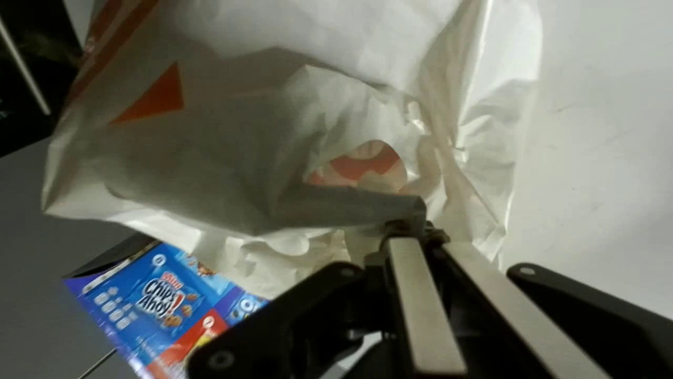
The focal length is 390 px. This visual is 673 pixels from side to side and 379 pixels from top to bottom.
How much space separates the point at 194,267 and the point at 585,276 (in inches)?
18.65

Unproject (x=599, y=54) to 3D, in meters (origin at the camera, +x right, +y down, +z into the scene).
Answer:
(0.147, -0.077, 0.217)

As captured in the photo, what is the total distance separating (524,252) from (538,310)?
0.252 metres

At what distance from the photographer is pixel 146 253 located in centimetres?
52.3

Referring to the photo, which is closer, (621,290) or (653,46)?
(653,46)

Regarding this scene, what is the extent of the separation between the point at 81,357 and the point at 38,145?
1044 mm

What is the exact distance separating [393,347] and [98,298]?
0.522m

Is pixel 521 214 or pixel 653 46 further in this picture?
pixel 521 214

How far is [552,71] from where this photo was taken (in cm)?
23.6

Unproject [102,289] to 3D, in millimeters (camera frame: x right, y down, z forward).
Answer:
(-301, 125, 492)

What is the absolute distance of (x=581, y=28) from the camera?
0.709 feet

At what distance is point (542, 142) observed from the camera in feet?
0.865

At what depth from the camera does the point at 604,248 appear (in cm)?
27.8

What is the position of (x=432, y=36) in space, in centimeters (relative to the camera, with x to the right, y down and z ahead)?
(5.4, -8.8, 22.1)

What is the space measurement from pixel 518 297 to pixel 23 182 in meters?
1.852

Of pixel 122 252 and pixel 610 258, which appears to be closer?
pixel 610 258

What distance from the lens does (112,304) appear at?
0.496 m

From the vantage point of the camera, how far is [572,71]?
230mm

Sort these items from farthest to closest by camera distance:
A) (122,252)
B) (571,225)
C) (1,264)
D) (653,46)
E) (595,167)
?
1. (1,264)
2. (122,252)
3. (571,225)
4. (595,167)
5. (653,46)

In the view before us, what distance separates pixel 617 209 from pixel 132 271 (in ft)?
1.741

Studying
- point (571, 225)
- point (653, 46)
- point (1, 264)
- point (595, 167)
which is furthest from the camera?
point (1, 264)

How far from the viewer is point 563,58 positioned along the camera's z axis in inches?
9.03

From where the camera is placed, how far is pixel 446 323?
0.089m
